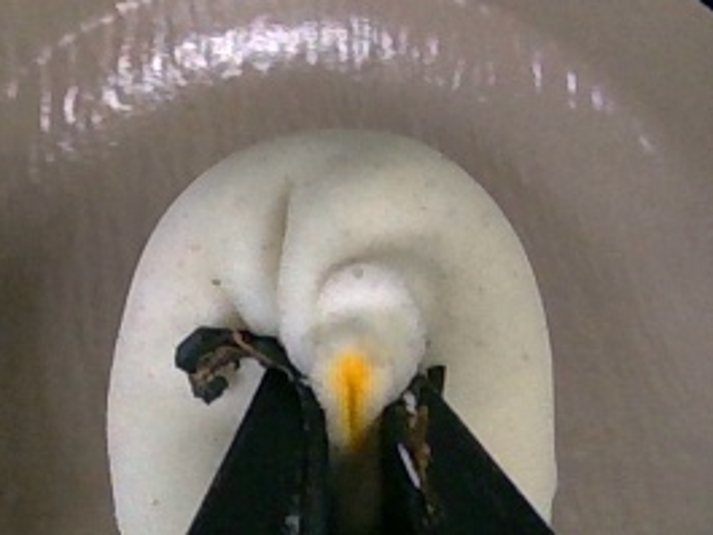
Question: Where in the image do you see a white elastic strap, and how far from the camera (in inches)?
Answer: Not in view.

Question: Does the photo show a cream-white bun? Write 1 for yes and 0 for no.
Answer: 1

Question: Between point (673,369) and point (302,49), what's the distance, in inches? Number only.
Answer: 3.8

